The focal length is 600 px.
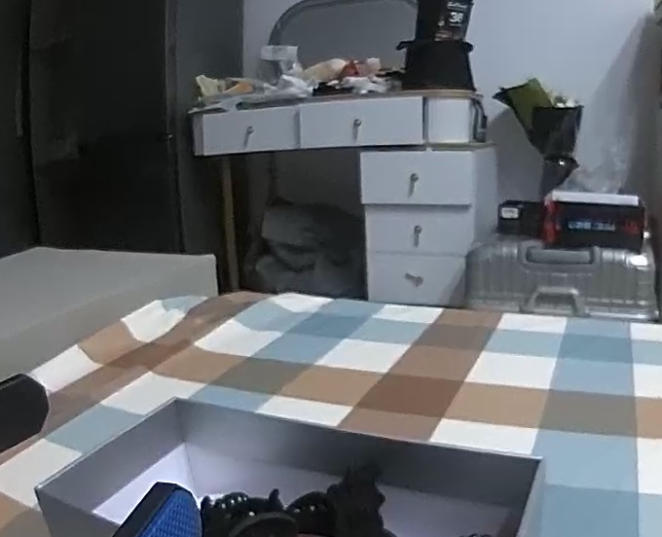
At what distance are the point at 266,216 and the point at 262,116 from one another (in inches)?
15.70

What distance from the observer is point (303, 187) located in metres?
2.33

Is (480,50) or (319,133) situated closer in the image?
(319,133)

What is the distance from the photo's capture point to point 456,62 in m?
1.67

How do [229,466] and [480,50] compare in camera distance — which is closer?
[229,466]

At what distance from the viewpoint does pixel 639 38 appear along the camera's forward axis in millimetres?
1733

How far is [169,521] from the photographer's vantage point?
98 mm

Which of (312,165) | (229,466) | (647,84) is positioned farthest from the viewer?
(312,165)

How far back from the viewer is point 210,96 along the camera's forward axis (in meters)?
2.02

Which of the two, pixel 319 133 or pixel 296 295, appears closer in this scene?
pixel 296 295

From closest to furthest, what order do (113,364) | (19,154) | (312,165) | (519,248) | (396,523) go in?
1. (396,523)
2. (113,364)
3. (519,248)
4. (312,165)
5. (19,154)

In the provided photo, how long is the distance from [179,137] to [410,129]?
2.753ft

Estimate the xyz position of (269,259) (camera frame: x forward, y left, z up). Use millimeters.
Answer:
(2085, 216, 33)

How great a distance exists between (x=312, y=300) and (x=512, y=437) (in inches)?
13.99

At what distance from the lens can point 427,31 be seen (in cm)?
165.3

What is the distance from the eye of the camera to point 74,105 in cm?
220.6

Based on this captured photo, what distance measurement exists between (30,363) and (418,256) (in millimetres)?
1379

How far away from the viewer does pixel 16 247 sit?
2632 mm

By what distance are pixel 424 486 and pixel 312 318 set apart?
38.4 centimetres

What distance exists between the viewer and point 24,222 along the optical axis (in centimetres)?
255.7

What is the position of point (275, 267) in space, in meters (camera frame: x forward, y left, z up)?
(2.069, 0.194, 0.006)

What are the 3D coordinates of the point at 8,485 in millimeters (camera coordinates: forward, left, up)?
(322, 210, -128)

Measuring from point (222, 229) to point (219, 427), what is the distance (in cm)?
200.2
